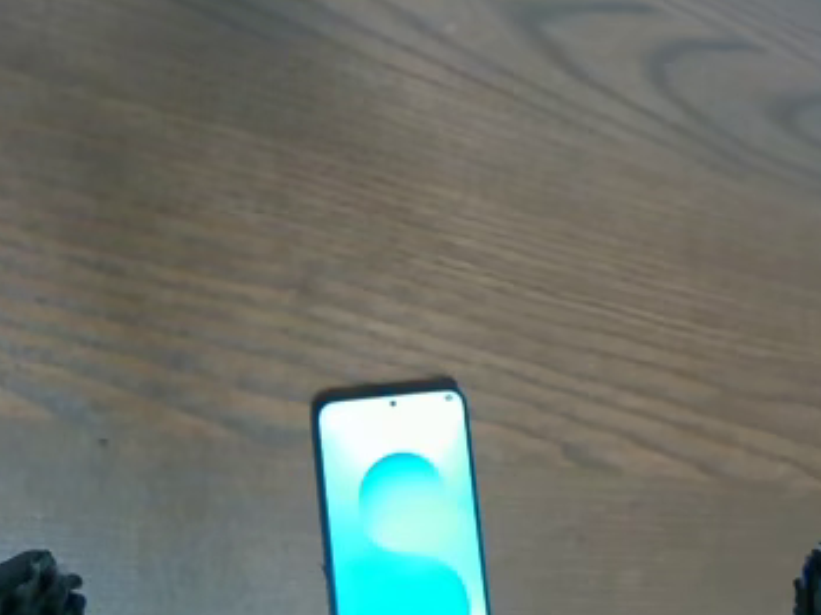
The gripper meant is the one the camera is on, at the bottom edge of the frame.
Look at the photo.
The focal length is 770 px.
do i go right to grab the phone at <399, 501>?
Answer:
no
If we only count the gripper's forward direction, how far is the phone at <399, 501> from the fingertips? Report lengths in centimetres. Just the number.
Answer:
21.1
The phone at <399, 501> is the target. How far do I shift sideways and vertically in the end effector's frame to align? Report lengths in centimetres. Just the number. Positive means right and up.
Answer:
-2.0, -15.0
